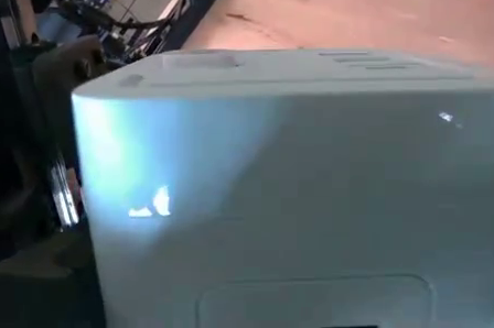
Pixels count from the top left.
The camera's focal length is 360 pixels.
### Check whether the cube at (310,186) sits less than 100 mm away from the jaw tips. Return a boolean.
True

